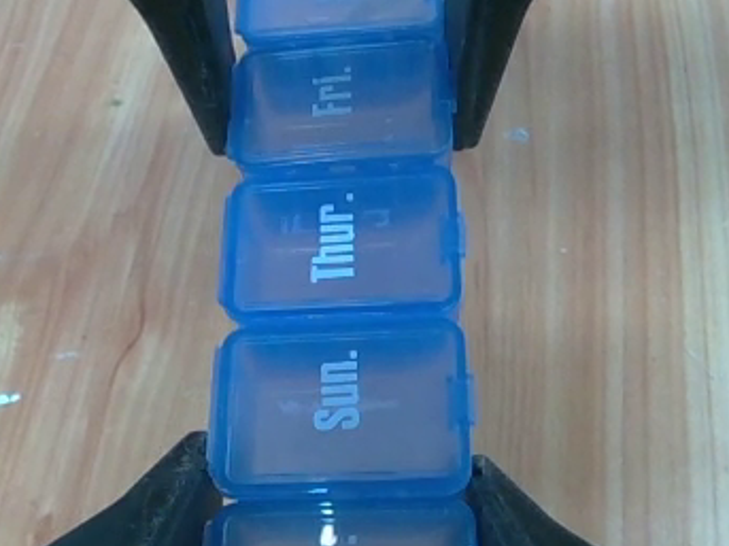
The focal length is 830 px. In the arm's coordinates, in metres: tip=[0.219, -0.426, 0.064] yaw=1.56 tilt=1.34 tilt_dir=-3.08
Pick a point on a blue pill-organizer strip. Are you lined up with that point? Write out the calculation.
Blue pill-organizer strip: pixel (341, 247)
Spot straight below the gripper: (355, 463)
Error right in the picture ≈ 0.006 m
Error up in the picture ≈ 0.026 m
Picture right, in the arm's axes = (cos(yaw), sin(yaw)) = (cos(1.56), sin(1.56)) = (0.011, 1.000)
Picture up, in the arm's axes = (-sin(yaw), cos(yaw)) = (-1.000, 0.011)
Move = error right × picture right + error up × picture up = 0.006 × (0.011, 1.000) + 0.026 × (-1.000, 0.011) = (-0.026, 0.006) m
New position = tip + move = (0.219, -0.426) + (-0.026, 0.006) = (0.193, -0.420) m
Distance to move = √((-0.026)² + 0.006²) = 0.027 m
Lined up (within 0.02 m)? 0.027 ≥ 0.02, so no
